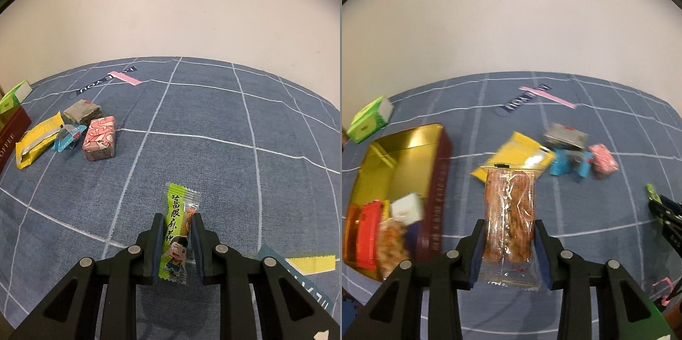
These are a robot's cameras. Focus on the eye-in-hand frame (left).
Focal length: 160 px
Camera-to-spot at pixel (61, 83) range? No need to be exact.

13 in.

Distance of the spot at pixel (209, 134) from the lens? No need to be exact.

7 in.

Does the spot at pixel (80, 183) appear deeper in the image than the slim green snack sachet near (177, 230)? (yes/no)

Yes.

